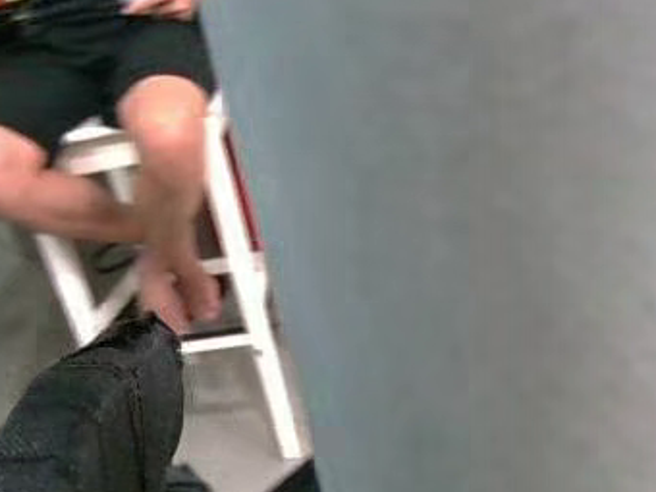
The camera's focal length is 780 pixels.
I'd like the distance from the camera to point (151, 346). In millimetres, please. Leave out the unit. 96
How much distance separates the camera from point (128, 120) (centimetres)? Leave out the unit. 101.8
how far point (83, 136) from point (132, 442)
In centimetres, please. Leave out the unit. 103.7
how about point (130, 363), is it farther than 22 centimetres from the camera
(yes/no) No
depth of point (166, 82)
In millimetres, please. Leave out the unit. 1015
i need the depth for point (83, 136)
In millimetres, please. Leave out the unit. 1057
